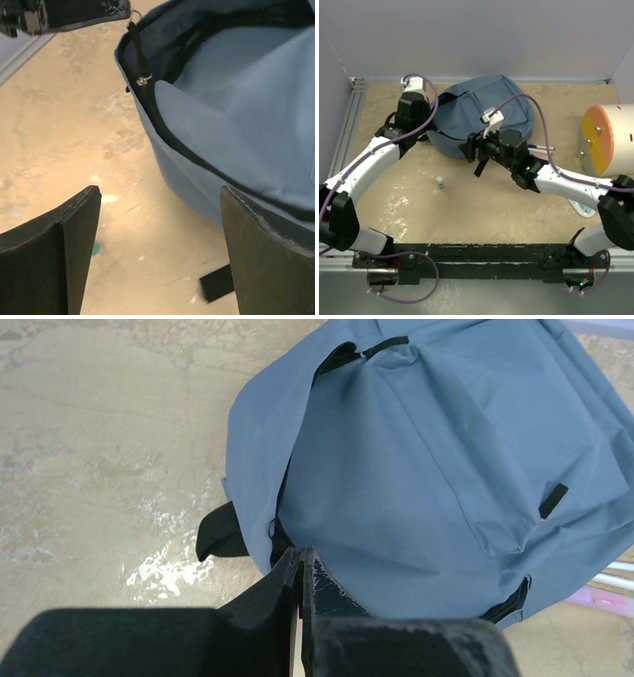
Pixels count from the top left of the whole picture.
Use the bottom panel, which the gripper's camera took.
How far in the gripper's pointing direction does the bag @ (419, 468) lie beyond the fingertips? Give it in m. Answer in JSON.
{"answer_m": 0.132}
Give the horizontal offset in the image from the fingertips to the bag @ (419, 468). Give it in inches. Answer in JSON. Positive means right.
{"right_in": 3.7}
